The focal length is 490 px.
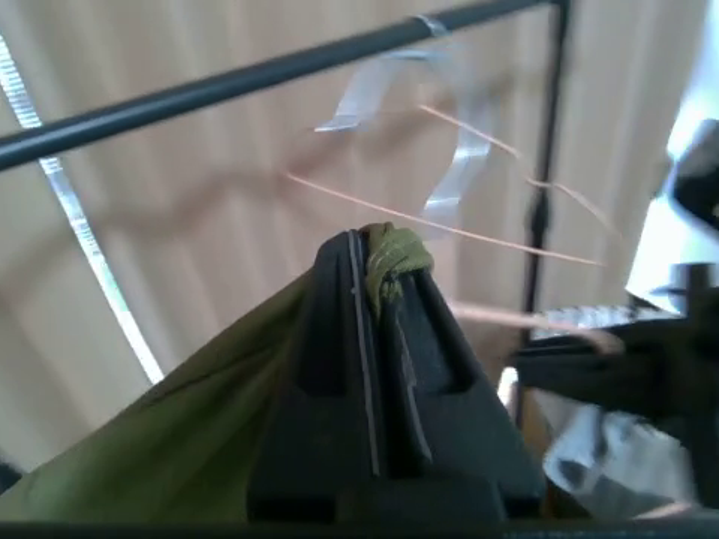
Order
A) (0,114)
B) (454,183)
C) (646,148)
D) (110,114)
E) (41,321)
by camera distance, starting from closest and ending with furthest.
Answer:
(110,114) → (0,114) → (41,321) → (454,183) → (646,148)

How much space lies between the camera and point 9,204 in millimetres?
514

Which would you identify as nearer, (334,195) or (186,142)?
(186,142)

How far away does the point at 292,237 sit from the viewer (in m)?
0.77

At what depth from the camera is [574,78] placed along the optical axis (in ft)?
3.13

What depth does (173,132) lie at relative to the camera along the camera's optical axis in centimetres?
56.7

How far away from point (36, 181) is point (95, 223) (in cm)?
7.9

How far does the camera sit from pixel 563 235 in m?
1.22

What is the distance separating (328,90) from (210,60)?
0.553 feet

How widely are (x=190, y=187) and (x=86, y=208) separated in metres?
0.13

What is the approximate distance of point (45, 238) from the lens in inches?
21.60

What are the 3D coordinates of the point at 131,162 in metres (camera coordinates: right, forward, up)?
(-0.265, 0.549, 0.124)

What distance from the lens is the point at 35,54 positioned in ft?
1.49

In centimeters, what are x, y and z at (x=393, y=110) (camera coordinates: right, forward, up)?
(4.8, 74.6, 24.1)

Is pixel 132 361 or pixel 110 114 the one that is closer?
pixel 110 114

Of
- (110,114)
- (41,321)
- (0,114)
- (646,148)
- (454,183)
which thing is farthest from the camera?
(646,148)

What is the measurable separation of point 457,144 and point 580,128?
339 millimetres

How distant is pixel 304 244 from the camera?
2.619 ft

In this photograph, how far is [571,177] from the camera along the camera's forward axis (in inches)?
43.54

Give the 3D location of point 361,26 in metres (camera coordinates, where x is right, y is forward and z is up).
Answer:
(0.001, 0.644, 0.319)

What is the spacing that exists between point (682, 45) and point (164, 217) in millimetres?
1123

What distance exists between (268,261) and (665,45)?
3.082ft

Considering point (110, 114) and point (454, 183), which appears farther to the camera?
point (454, 183)
